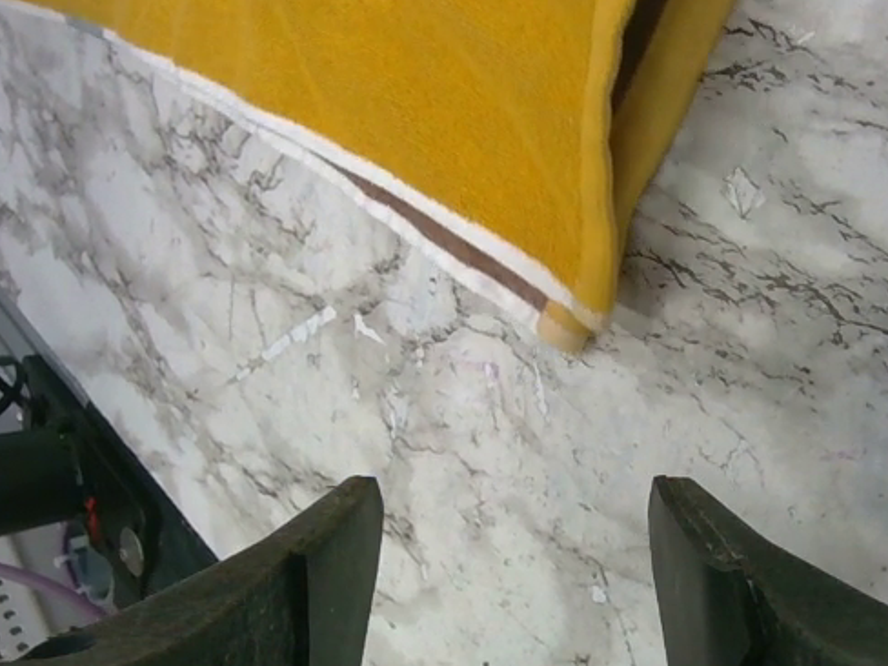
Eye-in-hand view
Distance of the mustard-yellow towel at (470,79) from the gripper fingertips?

From the end effector fingertips to the mustard-yellow towel it is 5.2 inches.

